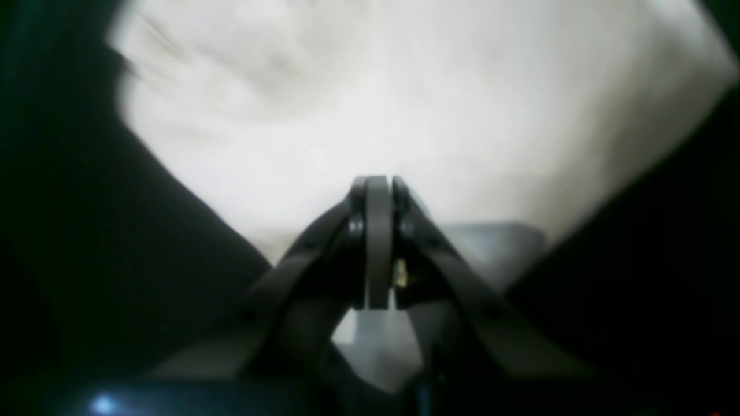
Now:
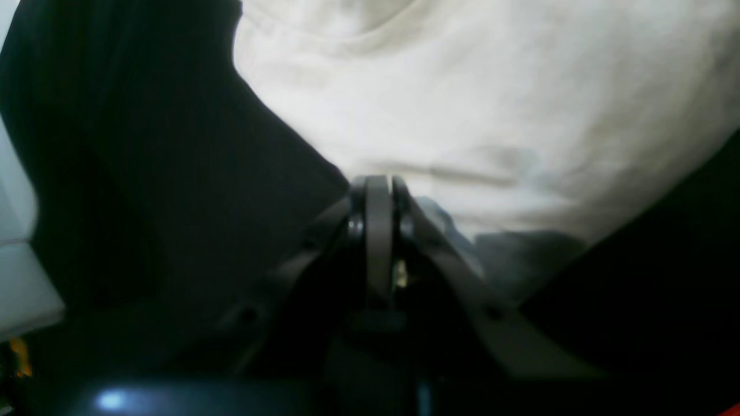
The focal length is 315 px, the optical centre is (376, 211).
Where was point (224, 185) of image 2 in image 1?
[124, 243]
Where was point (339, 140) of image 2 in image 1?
[244, 197]
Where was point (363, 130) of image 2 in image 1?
[268, 189]
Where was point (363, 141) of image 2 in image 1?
[269, 200]
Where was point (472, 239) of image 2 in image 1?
hidden
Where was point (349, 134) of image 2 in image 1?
[254, 192]
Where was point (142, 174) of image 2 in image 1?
[31, 230]
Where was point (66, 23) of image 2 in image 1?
out of view
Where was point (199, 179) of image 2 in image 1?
[96, 236]
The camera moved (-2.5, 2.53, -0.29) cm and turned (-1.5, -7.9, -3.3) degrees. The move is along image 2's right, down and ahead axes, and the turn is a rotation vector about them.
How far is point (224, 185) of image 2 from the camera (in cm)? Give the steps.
Match in image 1: (124, 243)
Lens distortion: small
With the camera's turn undone = (124, 243) rotated by (1.5, 7.9, 3.3) degrees = (188, 220)
Shift in x = 188 − 224 = -36 px
Pixels from centre = 188 − 376 = -188 px
Depth = (focal length × move right − pixels from centre × move ahead) / shift = (315 × (-2.5) − (-188) × (-0.29)) / (-36) = (-787.5 − 54.52) / (-36) = -842.02 / (-36) = 23.4 cm
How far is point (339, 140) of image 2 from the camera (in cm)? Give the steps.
Match in image 1: (244, 197)
Lens distortion: small
With the camera's turn undone = (244, 197) rotated by (1.5, 7.9, 3.3) degrees = (294, 184)
Shift in x = 294 − 339 = -45 px
Pixels from centre = 294 − 376 = -82 px
Depth = (focal length × move right − pixels from centre × move ahead) / shift = (315 × (-2.5) − (-82) × (-0.29)) / (-45) = (-787.5 − 23.78) / (-45) = -811.28 / (-45) = 18.0 cm
